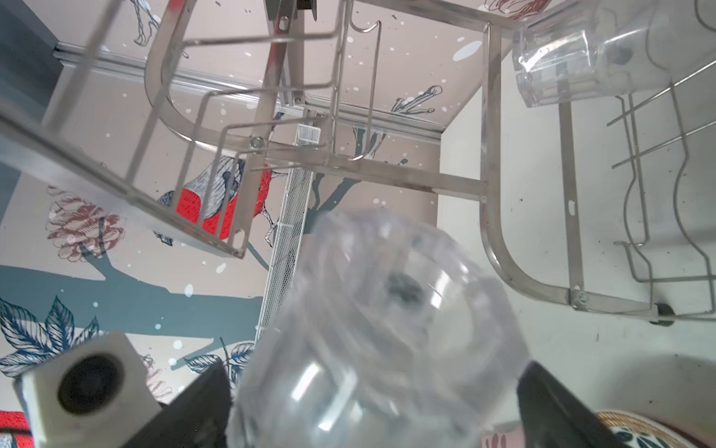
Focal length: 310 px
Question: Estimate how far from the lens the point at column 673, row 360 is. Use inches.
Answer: roughly 9.0 in

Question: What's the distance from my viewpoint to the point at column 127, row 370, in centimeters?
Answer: roughly 16.3 cm

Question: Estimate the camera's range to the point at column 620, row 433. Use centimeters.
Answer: roughly 22.3 cm

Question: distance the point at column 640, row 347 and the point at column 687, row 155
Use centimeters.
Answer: roughly 15.0 cm

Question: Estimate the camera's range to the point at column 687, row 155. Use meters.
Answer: roughly 0.225 m

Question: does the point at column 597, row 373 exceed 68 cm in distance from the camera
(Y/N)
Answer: N

